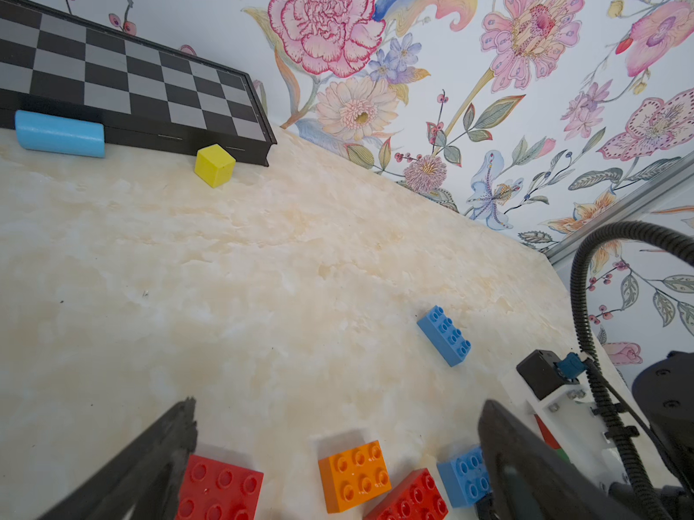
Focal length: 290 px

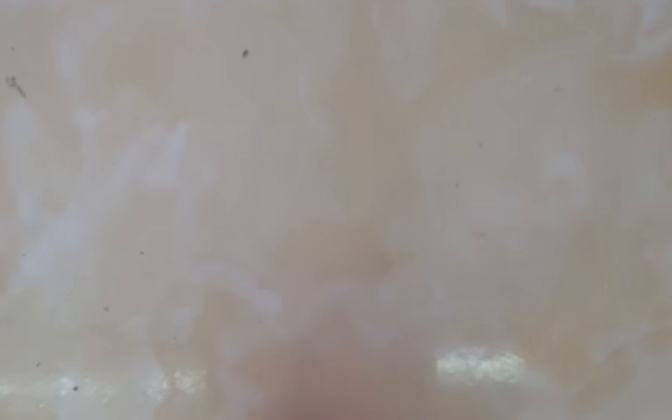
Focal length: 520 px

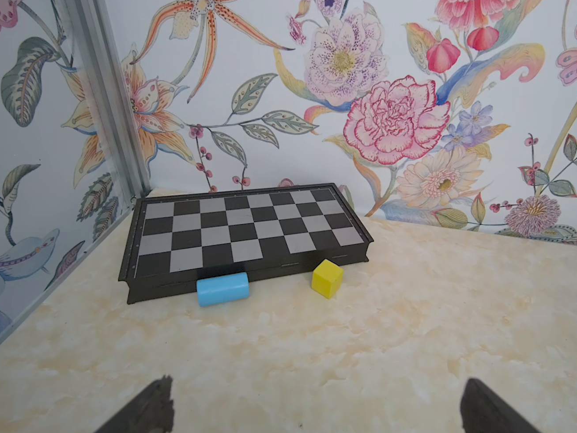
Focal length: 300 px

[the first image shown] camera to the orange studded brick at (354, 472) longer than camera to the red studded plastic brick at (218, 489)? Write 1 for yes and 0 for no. 1
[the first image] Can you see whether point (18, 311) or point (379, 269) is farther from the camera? point (379, 269)
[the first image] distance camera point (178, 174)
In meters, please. 0.32 m
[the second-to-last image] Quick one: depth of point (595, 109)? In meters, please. 0.11 m
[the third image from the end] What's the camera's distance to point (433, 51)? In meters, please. 0.44 m
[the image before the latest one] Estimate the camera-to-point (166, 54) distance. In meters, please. 0.11 m
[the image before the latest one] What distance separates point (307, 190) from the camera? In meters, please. 0.11 m
